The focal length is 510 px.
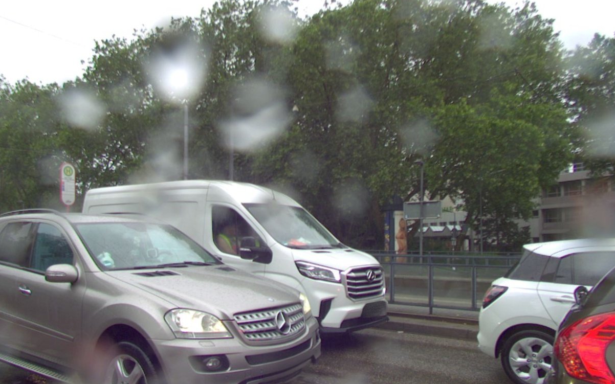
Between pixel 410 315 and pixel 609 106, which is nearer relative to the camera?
pixel 410 315

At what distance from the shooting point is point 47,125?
194 ft

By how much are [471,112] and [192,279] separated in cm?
2901

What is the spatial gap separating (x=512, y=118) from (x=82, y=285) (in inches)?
1248

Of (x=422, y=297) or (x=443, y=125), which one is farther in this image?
(x=443, y=125)

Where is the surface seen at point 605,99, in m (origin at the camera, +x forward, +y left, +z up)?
(48.03, -24.98, 7.46)

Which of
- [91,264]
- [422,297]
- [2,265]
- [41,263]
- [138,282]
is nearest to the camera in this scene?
[138,282]

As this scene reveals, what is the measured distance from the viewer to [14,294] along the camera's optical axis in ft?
14.7

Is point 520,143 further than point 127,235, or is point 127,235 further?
point 520,143

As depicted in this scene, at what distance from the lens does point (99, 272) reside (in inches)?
157

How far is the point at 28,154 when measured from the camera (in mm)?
49615

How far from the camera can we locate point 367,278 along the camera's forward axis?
6982 mm

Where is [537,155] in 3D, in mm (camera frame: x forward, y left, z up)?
(30855, -12693, 1894)

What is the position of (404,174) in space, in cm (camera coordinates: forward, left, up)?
(3372, -605, 100)

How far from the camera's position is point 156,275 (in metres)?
3.98

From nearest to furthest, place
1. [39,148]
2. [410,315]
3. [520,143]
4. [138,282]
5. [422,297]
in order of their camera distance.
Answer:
[138,282]
[410,315]
[422,297]
[520,143]
[39,148]

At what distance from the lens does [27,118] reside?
4894cm

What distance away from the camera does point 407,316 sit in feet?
29.4

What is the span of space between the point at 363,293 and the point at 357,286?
0.13 meters

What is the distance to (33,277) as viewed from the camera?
175 inches

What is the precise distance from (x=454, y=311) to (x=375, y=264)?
8.16 ft

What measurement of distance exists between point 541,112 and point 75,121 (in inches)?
1376

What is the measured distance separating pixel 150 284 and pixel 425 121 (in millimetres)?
30880
